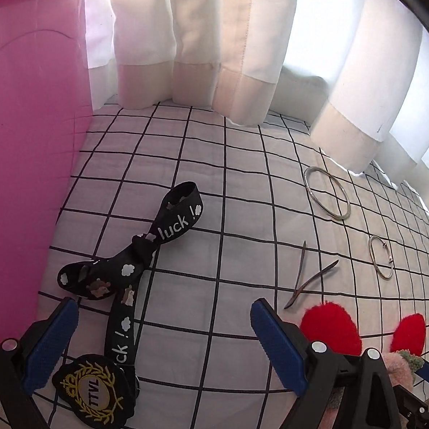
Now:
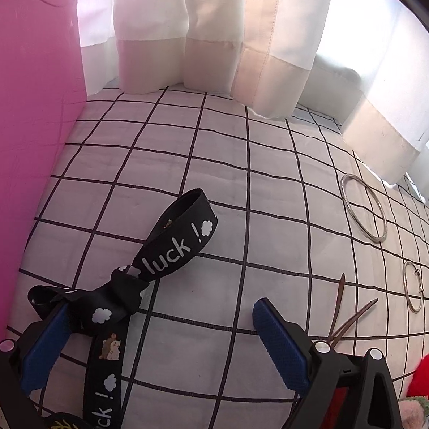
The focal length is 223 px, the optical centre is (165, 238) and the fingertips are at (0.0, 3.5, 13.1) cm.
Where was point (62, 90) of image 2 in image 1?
[73, 106]
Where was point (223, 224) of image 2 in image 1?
[206, 207]
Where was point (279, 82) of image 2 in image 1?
[250, 95]
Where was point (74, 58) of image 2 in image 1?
[81, 78]
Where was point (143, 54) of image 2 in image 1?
[139, 76]
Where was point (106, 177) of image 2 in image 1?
[115, 176]
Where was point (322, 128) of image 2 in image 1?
[291, 130]
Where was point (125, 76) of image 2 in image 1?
[124, 94]
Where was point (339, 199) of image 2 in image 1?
[302, 186]
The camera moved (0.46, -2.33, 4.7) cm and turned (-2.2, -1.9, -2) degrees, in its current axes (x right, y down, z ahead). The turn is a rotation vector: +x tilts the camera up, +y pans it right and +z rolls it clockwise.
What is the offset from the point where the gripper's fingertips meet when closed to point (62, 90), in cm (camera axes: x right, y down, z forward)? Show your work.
Same point in image 1: (73, 106)
Lens distortion: too large to triangulate
Depth by eye ≈ 13.7 cm
Right of the camera ≈ -8.4 cm
Down from the camera ≈ -12.0 cm
Offset = (right, down, depth) - fingertips = (-8.4, -12.0, 13.7) - (0.0, 3.5, 13.1) = (-8.4, -15.5, 0.6) cm
Between the fingers? no
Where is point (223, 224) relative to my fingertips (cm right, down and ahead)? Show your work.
Same point in image 1: (206, 207)
Lens distortion: small
Corrected for the turn = (206, 207) rotated by (2.2, 1.9, 2) degrees = (215, 200)
Shift in y = 200 - 224 = -24 px
Pixels from centre = 200 - 238 = -38 px
Depth = (focal length × move down - pixels from centre × move ahead) / shift = (223 × (-2.33) - (-38) × 4.7) / (-24) = (-519.59 - (-178.6)) / (-24) = -340.99 / (-24) = 14.2 cm
Right of the camera = (x - centre x) × depth / focal length = (223 - 165) × 14.2 / 223 = 3.7 cm
Down from the camera = (y - centre y) × depth / focal length = (224 - 238) × 14.2 / 223 = -0.9 cm
Offset = (right, down, depth) - fingertips = (3.7, -0.9, 14.2) - (0.0, 3.5, 13.1) = (3.7, -4.4, 1.1) cm
Between the fingers? no
